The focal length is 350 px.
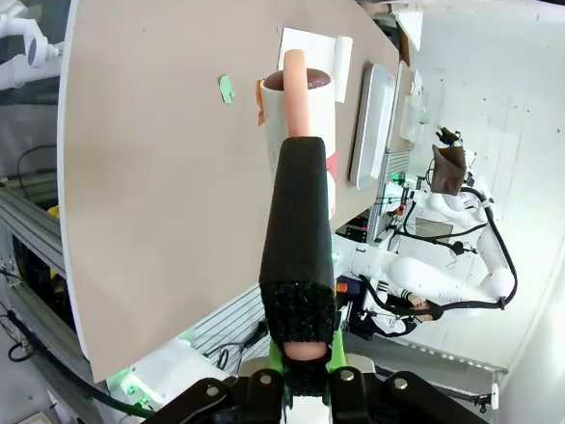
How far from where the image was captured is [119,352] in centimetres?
35.7

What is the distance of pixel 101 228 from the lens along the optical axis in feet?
1.015

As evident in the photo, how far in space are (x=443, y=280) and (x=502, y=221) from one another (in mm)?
3008

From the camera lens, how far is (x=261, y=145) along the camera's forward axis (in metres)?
0.527

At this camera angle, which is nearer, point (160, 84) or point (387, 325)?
point (160, 84)

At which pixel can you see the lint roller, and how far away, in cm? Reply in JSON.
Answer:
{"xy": [302, 107], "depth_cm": 14.9}

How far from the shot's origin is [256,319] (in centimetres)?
98.9

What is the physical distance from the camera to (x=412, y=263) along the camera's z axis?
1.101 metres

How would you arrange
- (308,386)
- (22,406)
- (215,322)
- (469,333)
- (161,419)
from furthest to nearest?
(469,333) > (22,406) > (215,322) > (308,386) > (161,419)

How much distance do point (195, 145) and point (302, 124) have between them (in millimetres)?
280

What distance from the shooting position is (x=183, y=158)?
15.30 inches

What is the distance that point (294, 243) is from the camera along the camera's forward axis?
0.307ft

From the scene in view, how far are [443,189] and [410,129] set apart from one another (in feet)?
4.860

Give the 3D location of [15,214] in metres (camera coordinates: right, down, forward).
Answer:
(-0.638, 0.000, 0.667)

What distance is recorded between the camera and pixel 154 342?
41.0cm

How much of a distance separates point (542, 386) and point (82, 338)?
12.652 feet

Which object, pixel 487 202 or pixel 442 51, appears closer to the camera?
pixel 487 202

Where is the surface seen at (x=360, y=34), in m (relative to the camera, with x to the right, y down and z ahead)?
(0.195, -0.447, 0.788)
